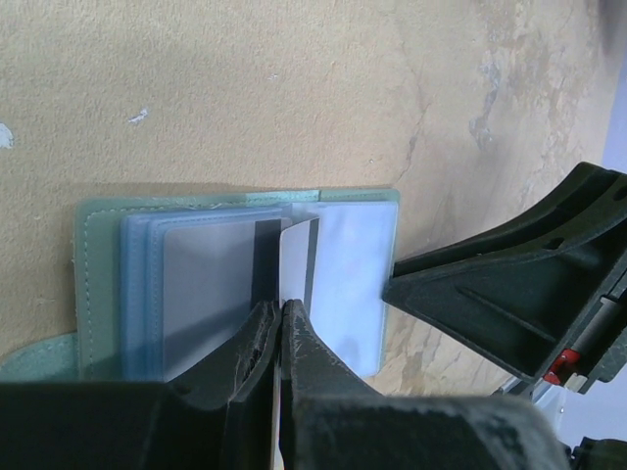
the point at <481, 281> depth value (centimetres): 20.2
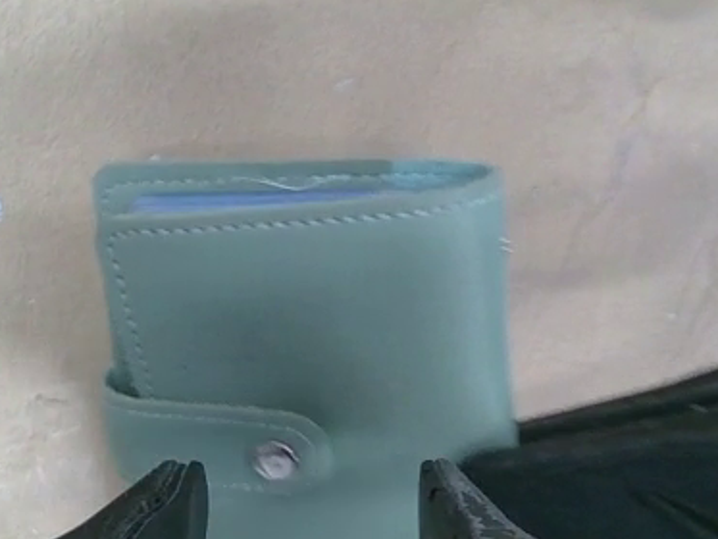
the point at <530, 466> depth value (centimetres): 15.7
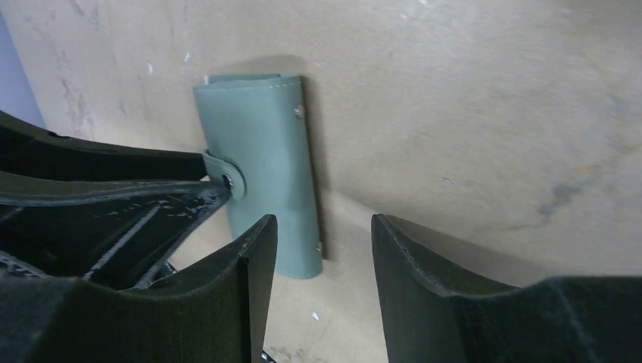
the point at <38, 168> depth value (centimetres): 16.6
